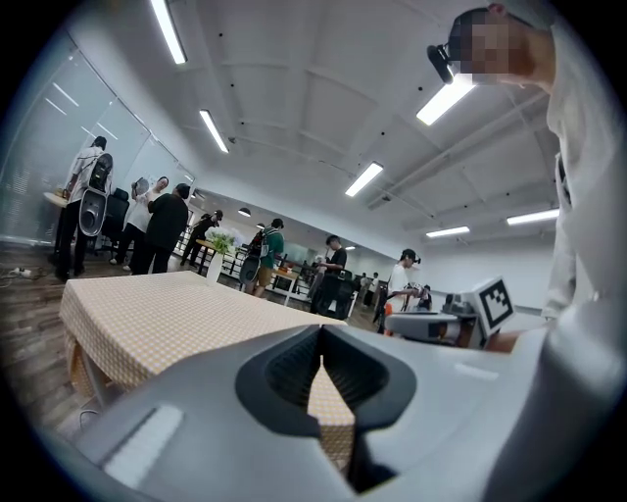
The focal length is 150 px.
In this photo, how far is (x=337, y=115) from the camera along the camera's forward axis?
2139 mm

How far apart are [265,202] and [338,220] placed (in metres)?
2.084

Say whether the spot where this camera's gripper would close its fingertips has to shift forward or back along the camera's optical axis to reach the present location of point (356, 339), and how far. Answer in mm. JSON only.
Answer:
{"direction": "back", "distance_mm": 32}

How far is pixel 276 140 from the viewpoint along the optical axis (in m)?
3.139

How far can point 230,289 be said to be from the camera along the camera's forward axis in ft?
2.851

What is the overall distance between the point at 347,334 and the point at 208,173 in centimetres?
515.7

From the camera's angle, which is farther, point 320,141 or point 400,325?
point 320,141

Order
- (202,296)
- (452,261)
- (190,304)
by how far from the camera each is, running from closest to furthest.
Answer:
(190,304) < (202,296) < (452,261)

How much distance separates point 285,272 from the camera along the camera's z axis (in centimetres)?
304.1

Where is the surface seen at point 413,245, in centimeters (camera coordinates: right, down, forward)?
(341.4, -14.6, 466.3)

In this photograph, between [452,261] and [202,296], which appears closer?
[202,296]

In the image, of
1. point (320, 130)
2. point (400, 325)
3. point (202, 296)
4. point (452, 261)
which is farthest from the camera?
point (452, 261)

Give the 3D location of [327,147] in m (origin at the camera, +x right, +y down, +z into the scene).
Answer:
(0.248, -2.324, 2.965)

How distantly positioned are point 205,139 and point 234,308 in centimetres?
463.3

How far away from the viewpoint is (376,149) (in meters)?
2.536

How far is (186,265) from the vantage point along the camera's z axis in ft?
9.624

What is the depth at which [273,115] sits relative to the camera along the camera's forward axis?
94.14 inches

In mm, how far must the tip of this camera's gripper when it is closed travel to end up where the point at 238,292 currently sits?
955

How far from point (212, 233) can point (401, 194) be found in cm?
383.7

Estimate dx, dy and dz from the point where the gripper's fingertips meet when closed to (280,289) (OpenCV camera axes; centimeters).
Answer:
(-99.0, 103.6, 377.7)

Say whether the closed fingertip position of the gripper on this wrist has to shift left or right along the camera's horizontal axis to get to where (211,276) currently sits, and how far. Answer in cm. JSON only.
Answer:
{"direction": "left", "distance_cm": 63.9}

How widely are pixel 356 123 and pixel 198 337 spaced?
335.6 centimetres

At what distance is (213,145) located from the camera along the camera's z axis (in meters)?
3.118

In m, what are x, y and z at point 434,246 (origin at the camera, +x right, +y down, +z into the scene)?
(4.219, -0.114, 4.493)

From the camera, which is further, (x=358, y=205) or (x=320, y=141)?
(x=358, y=205)

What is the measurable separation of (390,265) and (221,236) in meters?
5.410

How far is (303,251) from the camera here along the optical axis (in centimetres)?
529.0
